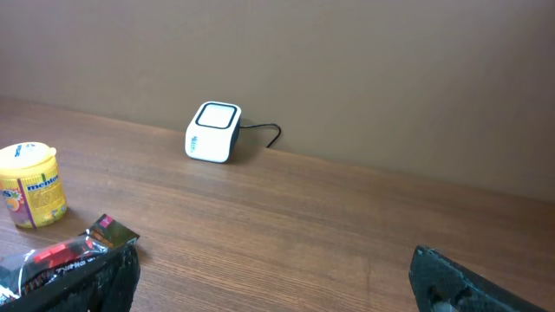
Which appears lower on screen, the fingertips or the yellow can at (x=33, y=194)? the fingertips
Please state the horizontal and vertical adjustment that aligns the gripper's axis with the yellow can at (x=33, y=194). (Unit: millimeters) left by 282, down by 105
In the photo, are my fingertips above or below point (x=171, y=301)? above
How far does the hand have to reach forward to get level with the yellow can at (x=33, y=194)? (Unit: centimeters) 20.1
